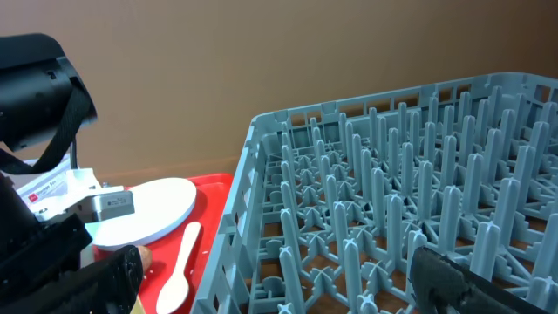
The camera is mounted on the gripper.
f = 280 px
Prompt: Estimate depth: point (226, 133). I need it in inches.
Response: It's roughly 25.0 in from the lens.

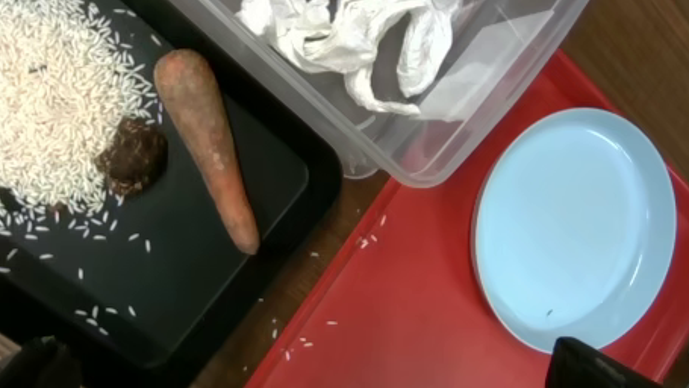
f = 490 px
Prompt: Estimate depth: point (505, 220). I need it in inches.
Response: It's roughly 14.7 in from the lens.

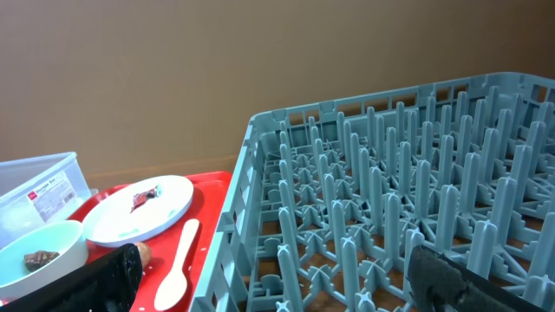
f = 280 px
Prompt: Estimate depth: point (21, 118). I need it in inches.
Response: It's roughly 25.7 in from the lens.

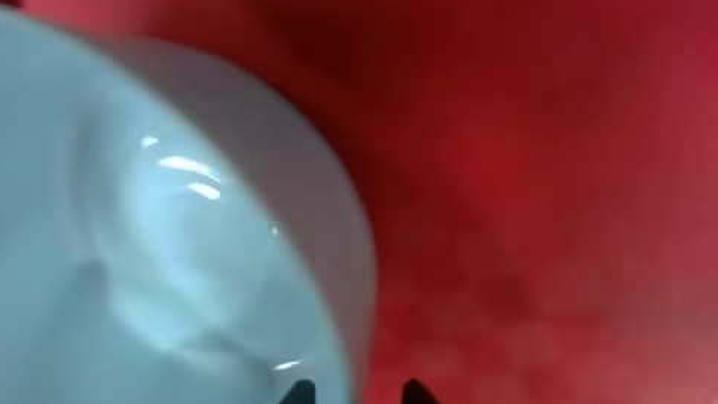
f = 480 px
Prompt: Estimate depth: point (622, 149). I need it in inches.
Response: It's roughly 3.5 in from the lens.

